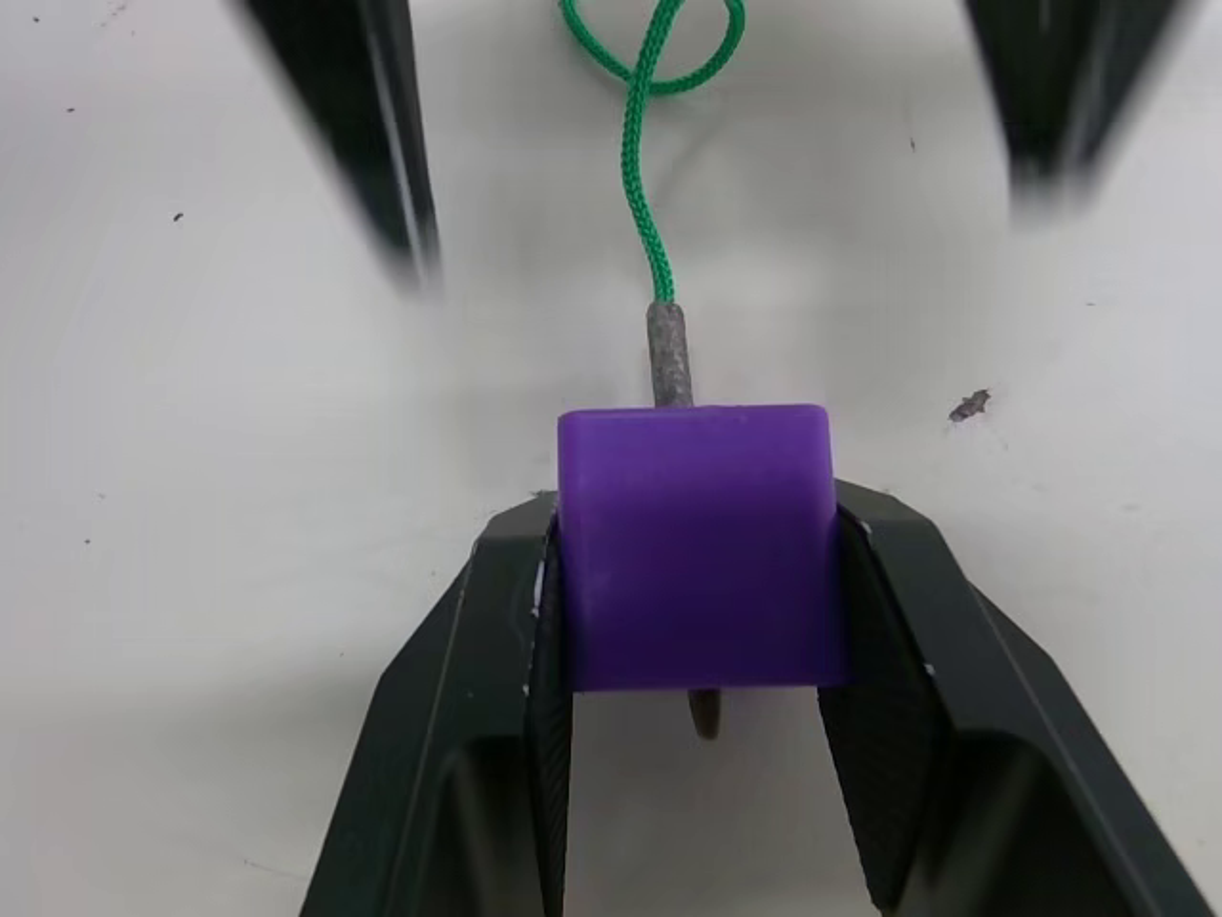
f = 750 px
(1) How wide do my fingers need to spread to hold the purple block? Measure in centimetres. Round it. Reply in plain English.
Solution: About 3 centimeters.
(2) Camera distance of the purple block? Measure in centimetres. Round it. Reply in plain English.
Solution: I'd estimate 8 centimeters.
